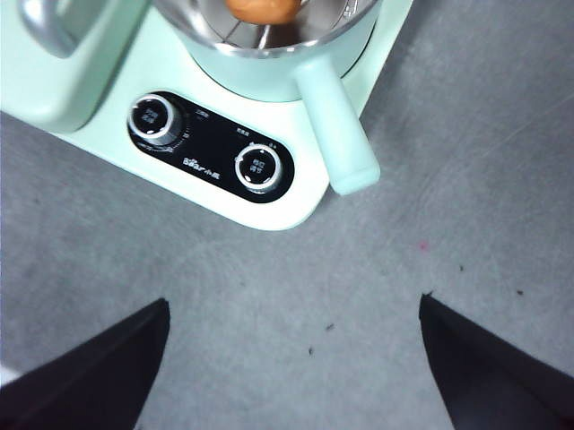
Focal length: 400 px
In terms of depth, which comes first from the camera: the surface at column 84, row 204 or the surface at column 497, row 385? the surface at column 497, row 385
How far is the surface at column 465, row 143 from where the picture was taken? 0.358 metres.
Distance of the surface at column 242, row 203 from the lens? Roughly 0.306 metres from the viewpoint.
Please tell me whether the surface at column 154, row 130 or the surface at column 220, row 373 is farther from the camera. The surface at column 220, row 373 is deeper.
